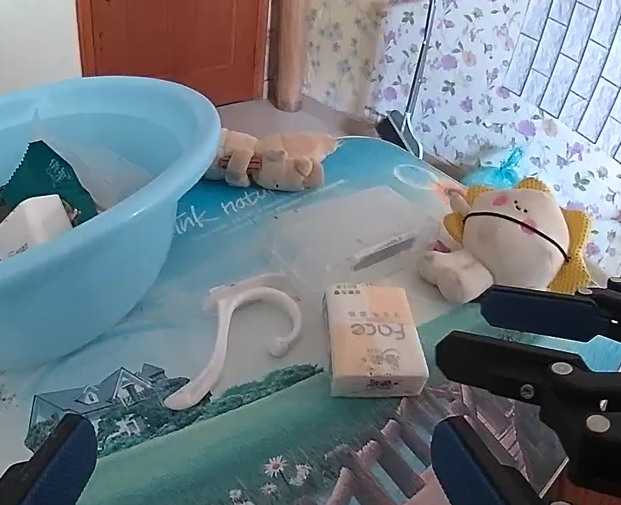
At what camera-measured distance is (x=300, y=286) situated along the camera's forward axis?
24.8 cm

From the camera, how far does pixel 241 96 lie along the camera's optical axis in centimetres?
196.4

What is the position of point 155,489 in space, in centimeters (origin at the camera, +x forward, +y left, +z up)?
(14.9, 6.3, -9.8)

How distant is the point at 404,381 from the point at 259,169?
19.9cm

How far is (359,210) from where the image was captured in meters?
0.27

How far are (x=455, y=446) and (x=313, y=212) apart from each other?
0.625ft

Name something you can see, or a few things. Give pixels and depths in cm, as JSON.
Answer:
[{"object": "dark green packet", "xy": [53, 176], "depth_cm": 18.1}, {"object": "white box", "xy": [29, 230], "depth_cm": 15.4}]

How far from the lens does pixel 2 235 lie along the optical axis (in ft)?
0.52

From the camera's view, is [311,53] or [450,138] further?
[311,53]

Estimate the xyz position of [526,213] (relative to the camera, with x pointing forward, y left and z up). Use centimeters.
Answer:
(25.7, -14.3, 2.9)

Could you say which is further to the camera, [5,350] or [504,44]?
[504,44]

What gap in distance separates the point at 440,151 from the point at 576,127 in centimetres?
54.6

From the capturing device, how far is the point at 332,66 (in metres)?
1.75

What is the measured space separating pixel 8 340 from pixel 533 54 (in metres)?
1.47

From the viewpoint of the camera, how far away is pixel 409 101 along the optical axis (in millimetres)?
1363

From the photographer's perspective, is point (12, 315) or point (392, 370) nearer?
point (12, 315)

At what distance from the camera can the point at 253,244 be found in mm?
287

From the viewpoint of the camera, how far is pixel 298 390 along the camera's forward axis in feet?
0.66
